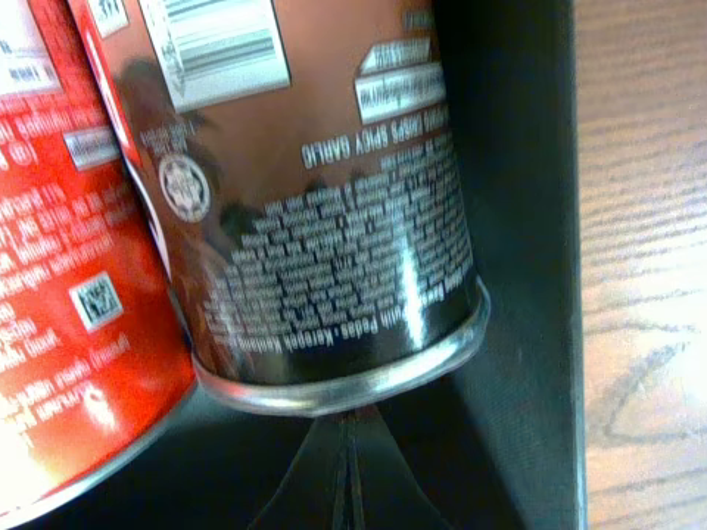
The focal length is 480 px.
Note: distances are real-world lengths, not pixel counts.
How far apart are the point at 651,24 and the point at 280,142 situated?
5.73 inches

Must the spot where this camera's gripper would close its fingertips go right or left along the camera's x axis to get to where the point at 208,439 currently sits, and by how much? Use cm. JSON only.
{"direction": "left", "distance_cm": 4.6}

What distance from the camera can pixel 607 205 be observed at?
16.9cm

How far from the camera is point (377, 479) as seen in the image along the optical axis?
0.063 meters

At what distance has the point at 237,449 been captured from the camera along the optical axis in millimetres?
163

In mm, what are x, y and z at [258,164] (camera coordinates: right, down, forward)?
(-14, -15, 72)

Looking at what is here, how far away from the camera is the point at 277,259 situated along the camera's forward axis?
3.01 inches

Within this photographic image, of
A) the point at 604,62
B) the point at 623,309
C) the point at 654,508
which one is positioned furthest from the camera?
the point at 654,508

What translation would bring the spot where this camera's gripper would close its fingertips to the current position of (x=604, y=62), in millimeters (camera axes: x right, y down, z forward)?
(83, -99, 58)

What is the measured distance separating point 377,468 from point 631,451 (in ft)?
0.623

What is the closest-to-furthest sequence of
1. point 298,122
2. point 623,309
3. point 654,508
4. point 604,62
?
point 298,122 → point 604,62 → point 623,309 → point 654,508

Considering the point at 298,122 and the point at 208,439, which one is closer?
the point at 298,122

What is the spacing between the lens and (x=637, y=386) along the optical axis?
197 mm

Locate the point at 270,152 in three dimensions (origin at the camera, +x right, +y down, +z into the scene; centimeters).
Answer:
(-1.3, -1.7, 7.1)

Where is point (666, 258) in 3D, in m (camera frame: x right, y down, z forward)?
(0.117, -0.003, 0.181)

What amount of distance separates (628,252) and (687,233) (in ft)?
0.080

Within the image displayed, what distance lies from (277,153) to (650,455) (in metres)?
0.222

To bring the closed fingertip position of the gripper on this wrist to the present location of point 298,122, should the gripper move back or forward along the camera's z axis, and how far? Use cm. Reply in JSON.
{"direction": "back", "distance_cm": 2.5}

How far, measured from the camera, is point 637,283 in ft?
0.595

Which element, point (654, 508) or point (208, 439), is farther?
point (654, 508)

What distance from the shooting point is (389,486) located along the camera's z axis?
6.2cm

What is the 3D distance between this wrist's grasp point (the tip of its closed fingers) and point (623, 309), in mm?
139

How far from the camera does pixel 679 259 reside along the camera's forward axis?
182 millimetres

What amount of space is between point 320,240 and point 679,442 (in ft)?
0.713

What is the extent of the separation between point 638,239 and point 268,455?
154mm

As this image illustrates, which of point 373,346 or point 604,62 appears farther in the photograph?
point 604,62

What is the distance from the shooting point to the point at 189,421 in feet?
0.514
